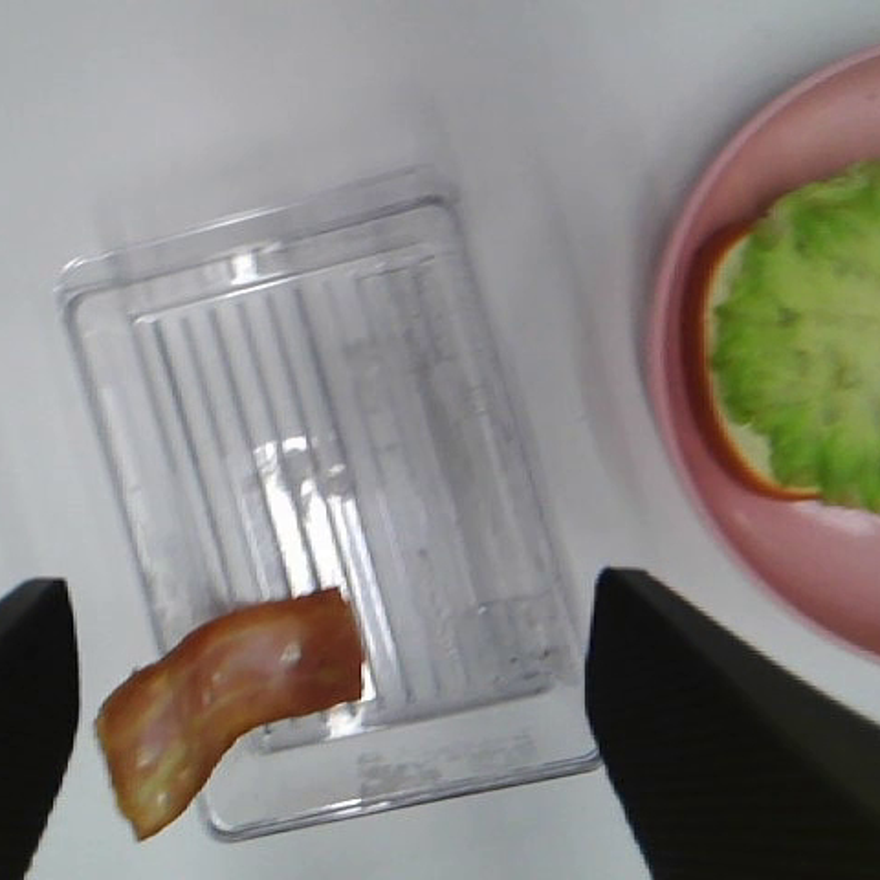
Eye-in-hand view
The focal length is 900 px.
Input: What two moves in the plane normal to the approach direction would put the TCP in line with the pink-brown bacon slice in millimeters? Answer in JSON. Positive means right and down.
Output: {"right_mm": -18, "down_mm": 134}
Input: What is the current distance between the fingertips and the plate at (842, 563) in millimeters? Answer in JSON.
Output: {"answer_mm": 266}
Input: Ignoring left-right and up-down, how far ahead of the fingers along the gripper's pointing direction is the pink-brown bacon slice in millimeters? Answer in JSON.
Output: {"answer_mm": 174}
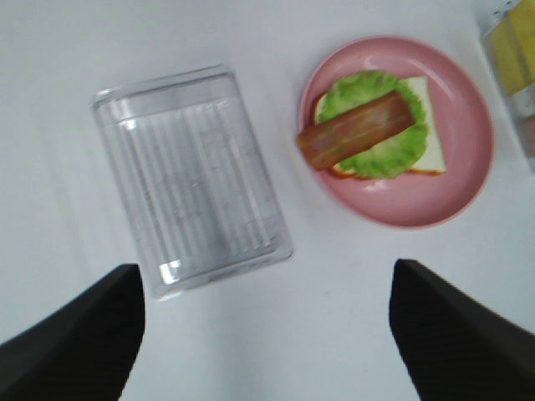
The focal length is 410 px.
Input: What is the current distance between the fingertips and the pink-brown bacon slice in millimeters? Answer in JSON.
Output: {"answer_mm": 313}
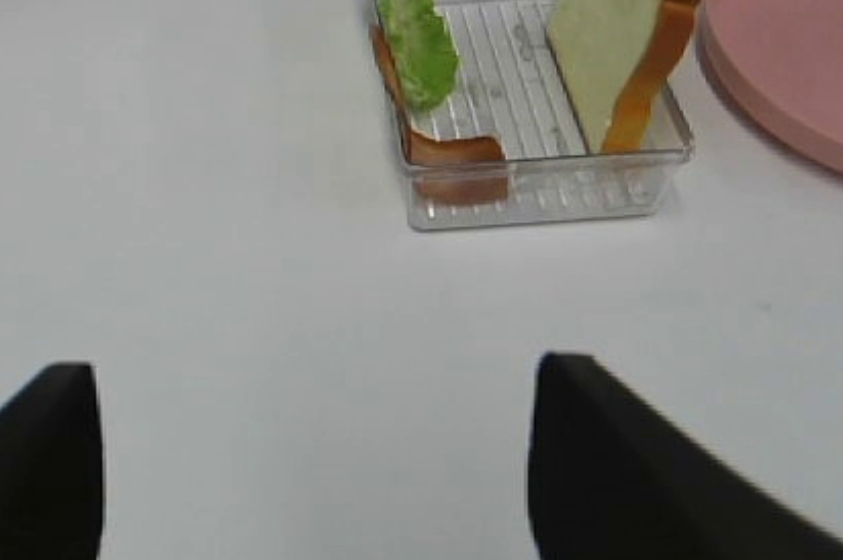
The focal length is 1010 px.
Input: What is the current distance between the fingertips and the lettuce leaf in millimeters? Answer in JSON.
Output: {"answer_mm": 420}
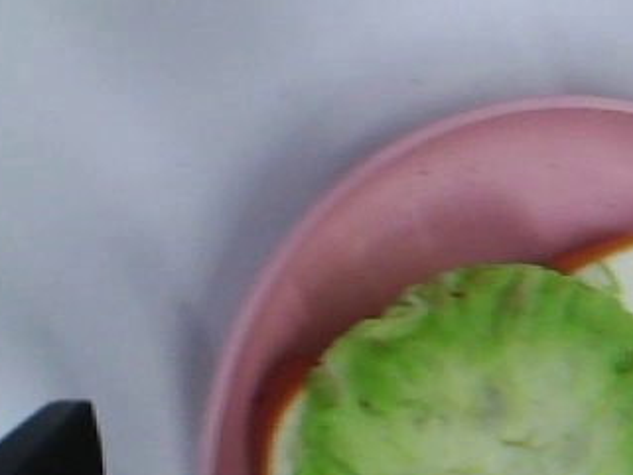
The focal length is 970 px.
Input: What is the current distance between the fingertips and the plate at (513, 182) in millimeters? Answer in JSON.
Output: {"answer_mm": 168}
